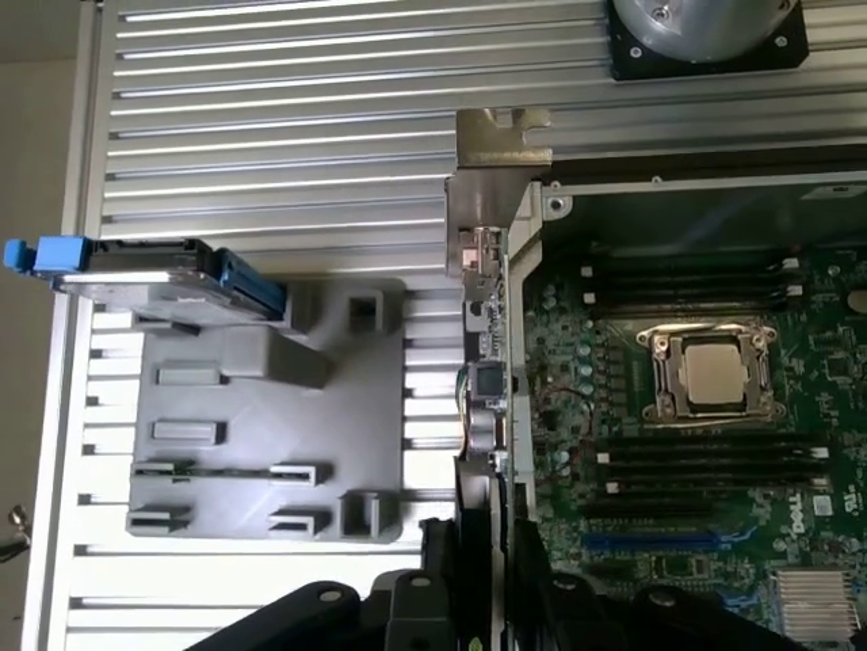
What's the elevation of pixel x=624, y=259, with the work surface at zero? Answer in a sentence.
Measured up from the work surface, pixel x=624, y=259 is at 0.9 in.

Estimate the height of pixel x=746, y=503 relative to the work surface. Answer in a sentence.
Measured up from the work surface, pixel x=746, y=503 is at 0.8 in.

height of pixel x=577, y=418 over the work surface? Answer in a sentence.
Measured up from the work surface, pixel x=577, y=418 is at 0.8 in.

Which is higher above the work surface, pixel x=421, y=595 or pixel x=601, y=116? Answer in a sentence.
The one that's higher is pixel x=421, y=595.

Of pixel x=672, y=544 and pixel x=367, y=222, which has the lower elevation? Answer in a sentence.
The one that's lower is pixel x=367, y=222.

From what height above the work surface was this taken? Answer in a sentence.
The camera is 16.8 in above the work surface.

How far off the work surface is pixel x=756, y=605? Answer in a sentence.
Pixel x=756, y=605 is 0.8 in above the work surface.

